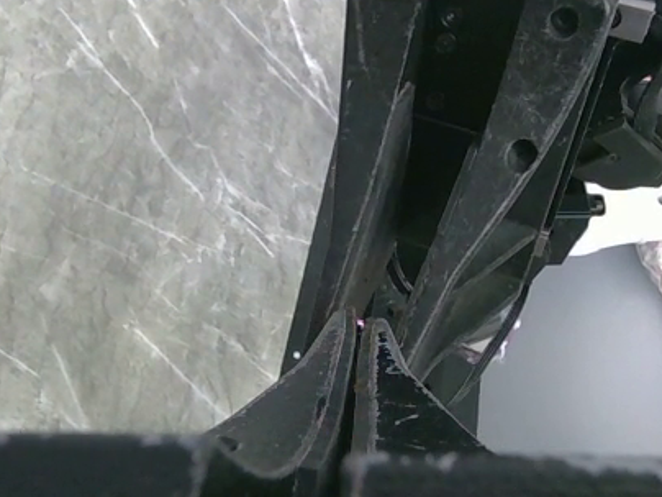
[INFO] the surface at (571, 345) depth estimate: 58.0 cm.
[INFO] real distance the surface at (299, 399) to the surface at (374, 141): 9.2 cm.
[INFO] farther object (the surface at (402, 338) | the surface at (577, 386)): The surface at (577, 386).
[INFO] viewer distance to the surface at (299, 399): 9.5 cm.
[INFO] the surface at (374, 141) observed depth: 17.0 cm.
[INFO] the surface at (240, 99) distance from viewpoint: 44.1 cm.
